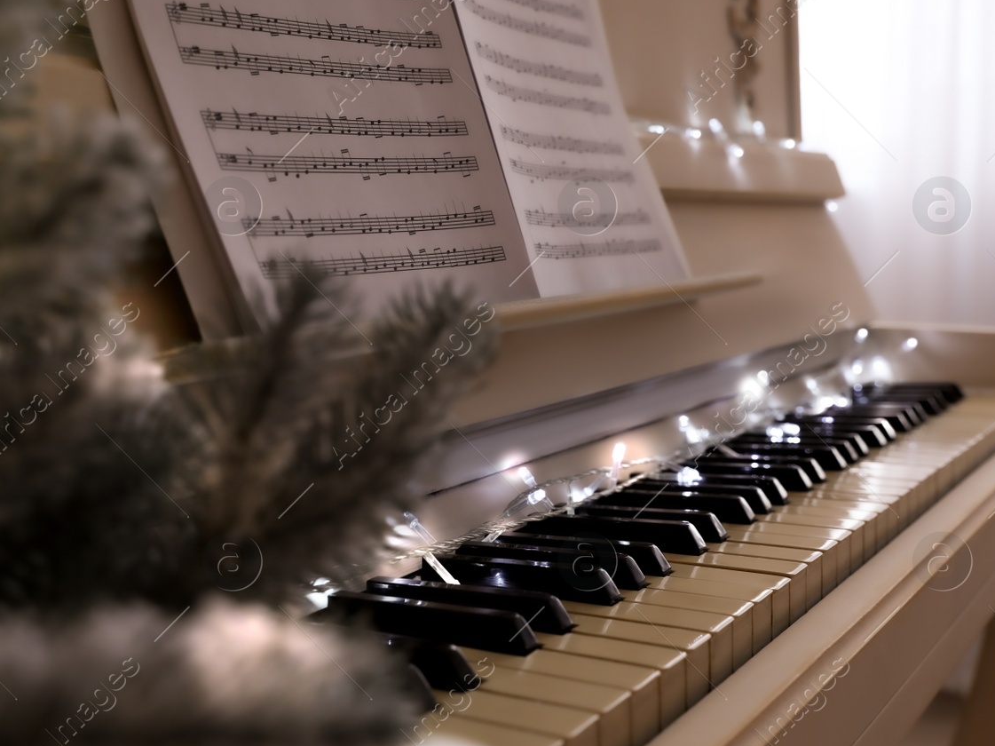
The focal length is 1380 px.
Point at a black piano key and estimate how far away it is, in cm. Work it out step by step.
Pixel: (435, 620)
Endpoints: (327, 602), (537, 639)
Size in pixels = √((537 - 327)² + (639 - 602)²) = 213 px
Real size ≈ 8.0 cm
Depth = focal length × real size / size in pixels = 1380 × 8.0 / 213 = 51.8 cm
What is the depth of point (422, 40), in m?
0.714
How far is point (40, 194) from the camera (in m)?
0.273
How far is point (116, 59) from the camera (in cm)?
56.7
